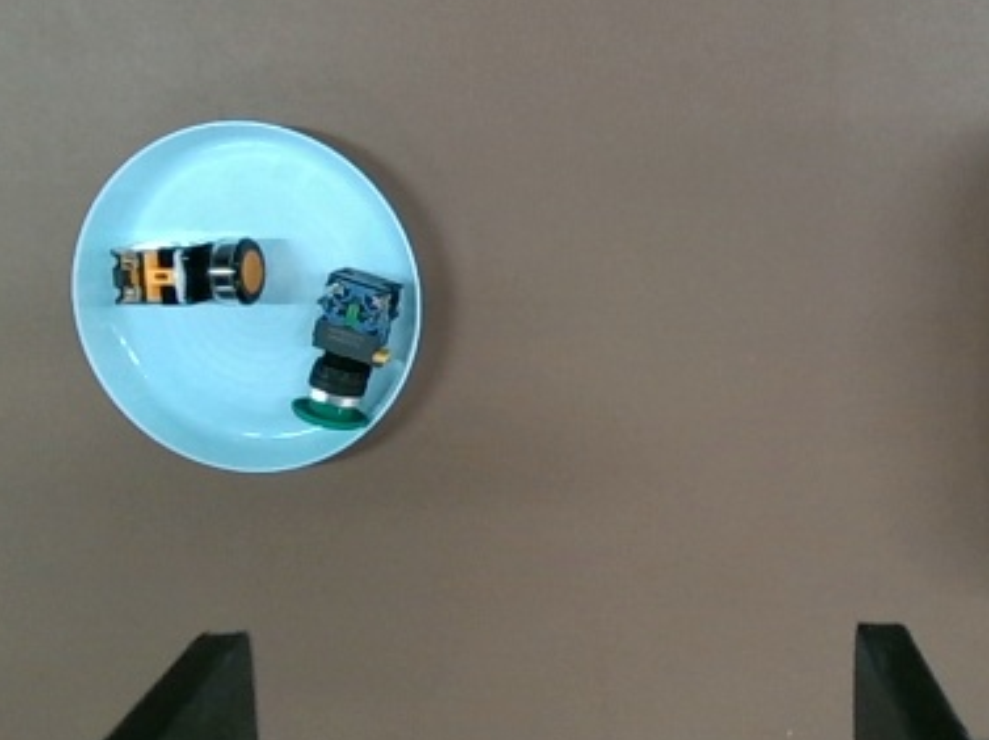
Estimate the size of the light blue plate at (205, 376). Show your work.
Real span ≈ 18.6 cm
Edge pixels: (245, 122), (245, 471)
Apparent span = 471 - 122 = 349 px
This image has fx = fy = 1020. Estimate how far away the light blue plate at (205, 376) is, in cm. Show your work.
Depth = focal length × real span / apparent span = 1020 × 18.6 / 349 = 54.4 cm
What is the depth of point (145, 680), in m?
0.582
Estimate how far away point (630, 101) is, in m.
0.519
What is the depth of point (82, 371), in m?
0.558
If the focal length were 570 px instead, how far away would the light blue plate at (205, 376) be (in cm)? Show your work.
Depth = focal length × real span / apparent span = 570 × 18.6 / 349 = 30.4 cm
